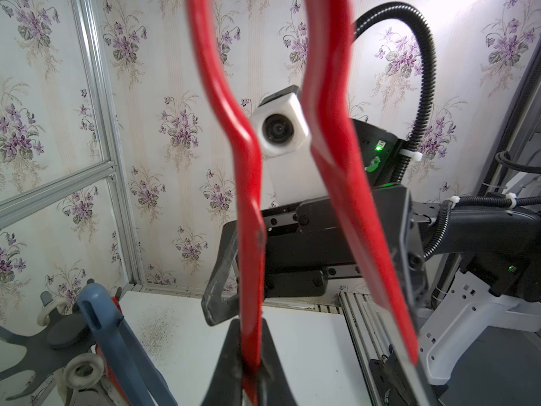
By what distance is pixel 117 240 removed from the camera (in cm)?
70.7

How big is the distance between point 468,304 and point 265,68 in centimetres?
59.8

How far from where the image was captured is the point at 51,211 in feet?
1.57

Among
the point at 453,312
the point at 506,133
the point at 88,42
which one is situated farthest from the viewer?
the point at 506,133

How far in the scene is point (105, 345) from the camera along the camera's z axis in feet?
0.53

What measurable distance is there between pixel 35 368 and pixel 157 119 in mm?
592

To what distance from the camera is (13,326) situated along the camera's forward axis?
0.41 m

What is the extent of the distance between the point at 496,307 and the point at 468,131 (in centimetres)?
43.3

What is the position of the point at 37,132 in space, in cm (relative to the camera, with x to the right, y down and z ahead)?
(-49.3, -14.0, 43.4)

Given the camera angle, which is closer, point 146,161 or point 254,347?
point 254,347

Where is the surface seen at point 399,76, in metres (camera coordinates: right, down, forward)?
(0.309, -0.287, 0.579)

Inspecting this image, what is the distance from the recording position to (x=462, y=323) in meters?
0.39

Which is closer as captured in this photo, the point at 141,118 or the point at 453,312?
the point at 453,312

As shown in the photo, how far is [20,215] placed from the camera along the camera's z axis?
0.41 metres

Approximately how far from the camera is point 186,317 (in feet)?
2.16

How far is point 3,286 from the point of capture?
392mm

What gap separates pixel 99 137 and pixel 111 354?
2.049ft
